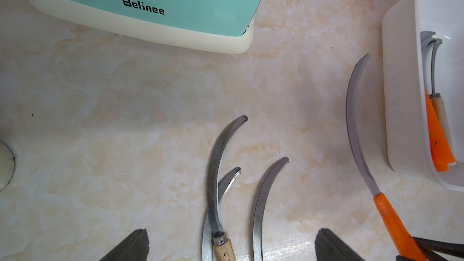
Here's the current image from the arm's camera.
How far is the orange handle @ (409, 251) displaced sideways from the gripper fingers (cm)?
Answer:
About 20.1 centimeters right.
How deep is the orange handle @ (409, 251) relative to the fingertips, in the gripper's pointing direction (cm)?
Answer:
About 6.4 centimeters along the axis.
